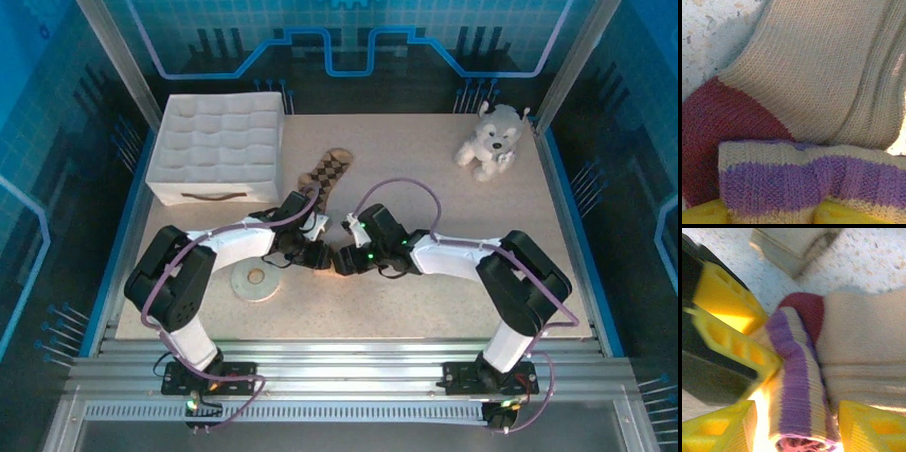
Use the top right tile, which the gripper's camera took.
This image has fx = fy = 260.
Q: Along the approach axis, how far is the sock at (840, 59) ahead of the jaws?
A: 1.7in.
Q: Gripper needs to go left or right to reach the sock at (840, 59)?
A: Right.
